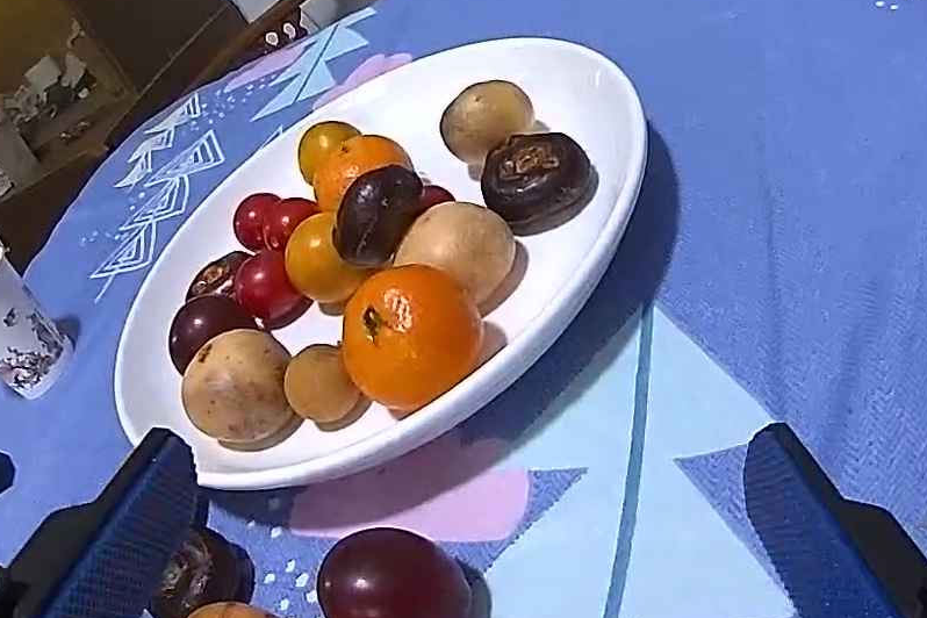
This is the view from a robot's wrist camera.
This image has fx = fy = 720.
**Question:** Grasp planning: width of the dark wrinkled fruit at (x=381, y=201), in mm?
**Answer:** 25 millimeters.

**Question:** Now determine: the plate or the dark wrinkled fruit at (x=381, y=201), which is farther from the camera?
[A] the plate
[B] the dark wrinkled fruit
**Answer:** A

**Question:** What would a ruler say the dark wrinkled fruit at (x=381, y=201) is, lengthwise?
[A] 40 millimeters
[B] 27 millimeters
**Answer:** A

